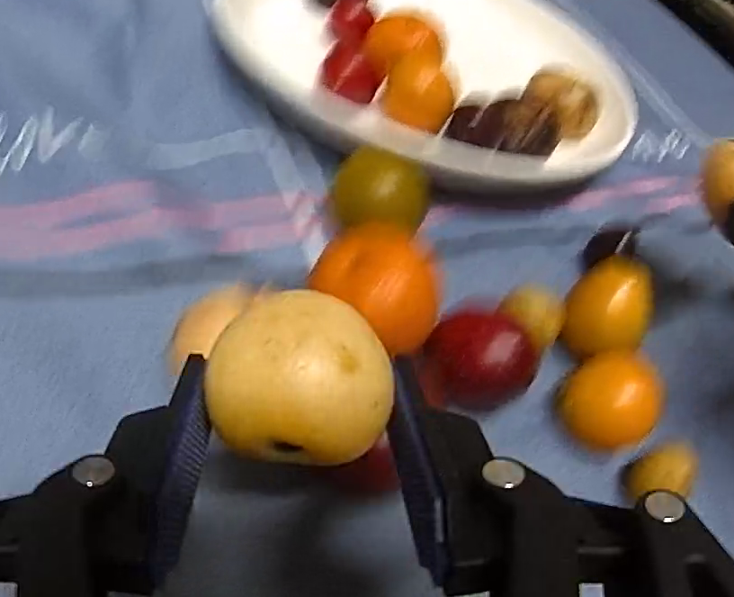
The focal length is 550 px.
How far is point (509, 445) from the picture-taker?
0.192 metres

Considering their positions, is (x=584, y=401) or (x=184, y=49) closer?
(x=584, y=401)

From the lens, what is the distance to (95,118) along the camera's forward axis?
0.734ft

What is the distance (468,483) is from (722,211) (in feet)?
0.535

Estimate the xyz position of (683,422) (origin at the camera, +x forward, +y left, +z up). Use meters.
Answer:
(0.213, -0.141, -0.059)

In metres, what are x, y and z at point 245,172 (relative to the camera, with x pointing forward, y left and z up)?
(0.230, 0.052, 0.054)

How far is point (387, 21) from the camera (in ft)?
0.890

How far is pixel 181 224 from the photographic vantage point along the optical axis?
0.201 meters

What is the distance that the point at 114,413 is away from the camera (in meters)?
0.160

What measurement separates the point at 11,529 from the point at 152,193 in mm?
163

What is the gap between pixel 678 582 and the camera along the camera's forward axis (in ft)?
0.190

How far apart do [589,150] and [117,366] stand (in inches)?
9.89

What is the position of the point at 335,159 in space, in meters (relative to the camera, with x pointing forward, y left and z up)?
(0.248, 0.014, 0.063)

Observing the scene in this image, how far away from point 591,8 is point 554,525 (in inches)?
19.90

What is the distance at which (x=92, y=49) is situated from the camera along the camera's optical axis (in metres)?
0.250

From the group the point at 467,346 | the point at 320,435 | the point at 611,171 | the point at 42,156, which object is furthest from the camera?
the point at 611,171

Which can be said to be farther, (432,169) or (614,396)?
(432,169)

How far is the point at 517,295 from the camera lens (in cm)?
20.7

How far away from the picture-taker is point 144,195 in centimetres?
20.2

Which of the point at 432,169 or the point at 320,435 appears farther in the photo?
the point at 432,169

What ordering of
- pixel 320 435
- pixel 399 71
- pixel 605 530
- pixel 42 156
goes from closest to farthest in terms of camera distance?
pixel 605 530
pixel 320 435
pixel 42 156
pixel 399 71

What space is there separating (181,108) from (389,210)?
0.118 m

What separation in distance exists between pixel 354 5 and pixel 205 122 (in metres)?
0.119
